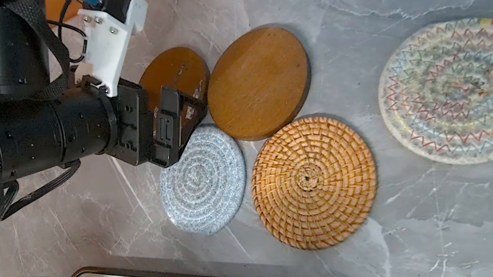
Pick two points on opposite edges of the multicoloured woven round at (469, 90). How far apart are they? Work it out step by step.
True size ≈ 10.4 cm
Edges: (459, 19), (481, 163)
Size in pixels = √((481 − 459)² + (163 − 19)²) = 146 px
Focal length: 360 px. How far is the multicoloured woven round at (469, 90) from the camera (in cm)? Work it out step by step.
Depth = focal length × true size ÷ size in pixels = 360 × 10.4 ÷ 146 = 25.6 cm
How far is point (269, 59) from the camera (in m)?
0.35
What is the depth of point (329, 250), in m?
0.29
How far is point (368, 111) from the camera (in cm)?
29.7
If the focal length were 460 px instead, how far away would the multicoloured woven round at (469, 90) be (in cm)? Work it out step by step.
Depth = focal length × true size ÷ size in pixels = 460 × 10.4 ÷ 146 = 32.8 cm
